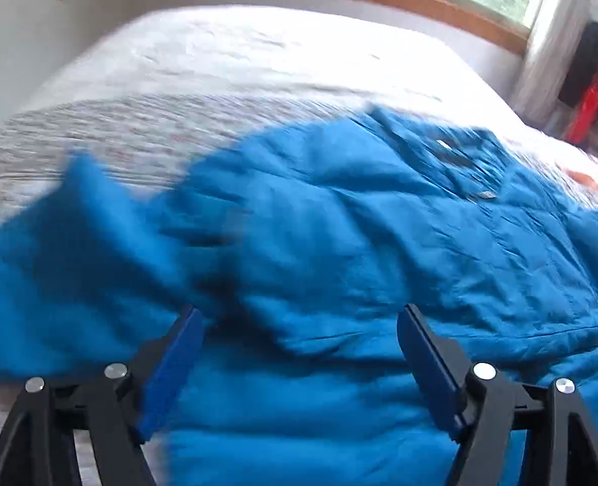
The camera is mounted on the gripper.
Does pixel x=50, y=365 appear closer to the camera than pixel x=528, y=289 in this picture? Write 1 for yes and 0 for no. 1
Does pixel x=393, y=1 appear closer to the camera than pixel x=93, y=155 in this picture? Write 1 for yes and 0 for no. 0
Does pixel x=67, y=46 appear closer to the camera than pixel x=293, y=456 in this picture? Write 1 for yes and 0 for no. 0
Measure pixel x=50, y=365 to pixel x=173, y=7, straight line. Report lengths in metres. 1.735 m
